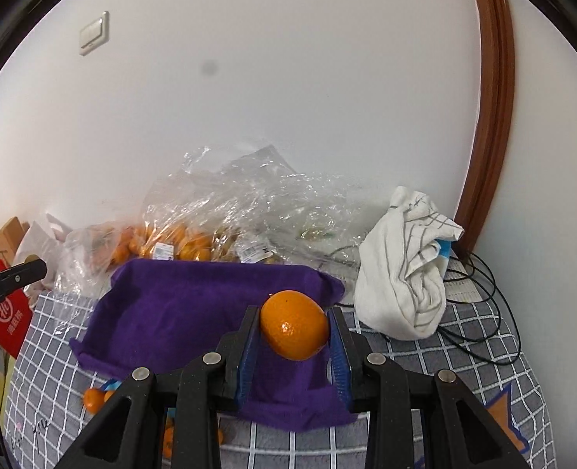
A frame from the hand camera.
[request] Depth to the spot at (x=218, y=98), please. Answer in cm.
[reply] roughly 36.2 centimeters
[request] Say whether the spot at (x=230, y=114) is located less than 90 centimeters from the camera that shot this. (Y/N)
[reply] Y
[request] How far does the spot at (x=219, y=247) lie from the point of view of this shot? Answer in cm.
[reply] roughly 39.9 centimeters
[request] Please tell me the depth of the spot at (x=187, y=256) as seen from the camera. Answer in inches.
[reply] roughly 15.9 inches
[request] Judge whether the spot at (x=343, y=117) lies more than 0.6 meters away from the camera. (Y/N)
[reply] N
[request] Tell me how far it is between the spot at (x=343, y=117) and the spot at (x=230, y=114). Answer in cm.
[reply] roughly 19.8 centimeters
